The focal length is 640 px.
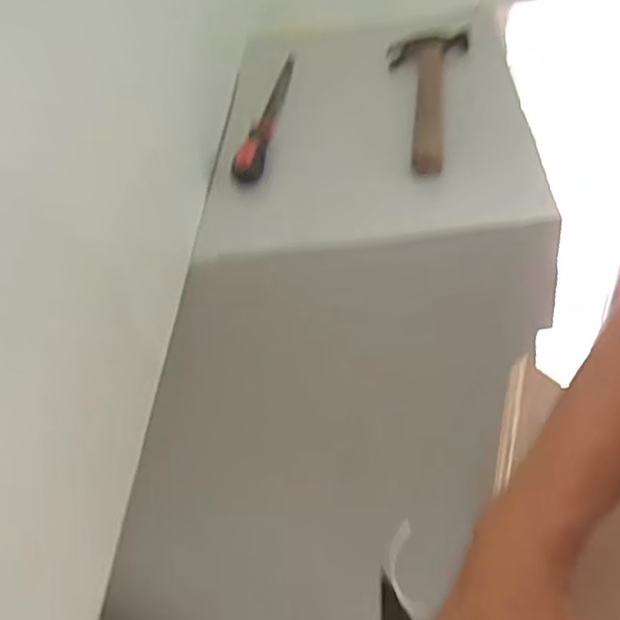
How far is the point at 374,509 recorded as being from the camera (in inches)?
40.67

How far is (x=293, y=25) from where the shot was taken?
0.942 m

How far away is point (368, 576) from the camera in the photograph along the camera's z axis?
1.066 metres

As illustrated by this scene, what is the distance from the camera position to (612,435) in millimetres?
280

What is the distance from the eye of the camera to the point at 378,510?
3.394 ft

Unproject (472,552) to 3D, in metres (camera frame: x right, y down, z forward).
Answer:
(0.077, 0.115, 0.279)

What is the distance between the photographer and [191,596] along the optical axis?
1.055 meters

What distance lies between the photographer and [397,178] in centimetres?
71.1

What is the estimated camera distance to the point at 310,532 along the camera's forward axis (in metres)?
1.046

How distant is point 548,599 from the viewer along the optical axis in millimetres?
246
